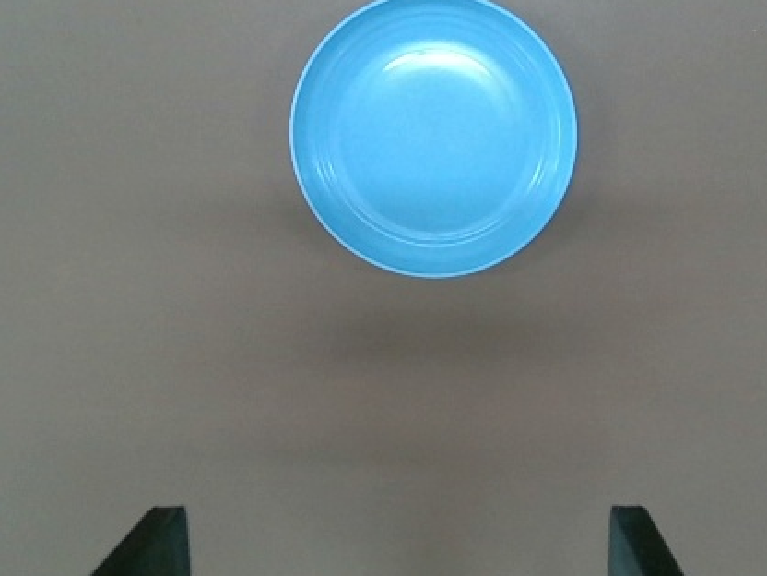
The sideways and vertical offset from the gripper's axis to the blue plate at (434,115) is 1 mm to the right and 128 mm up.
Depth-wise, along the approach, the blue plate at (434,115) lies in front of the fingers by 354 mm.
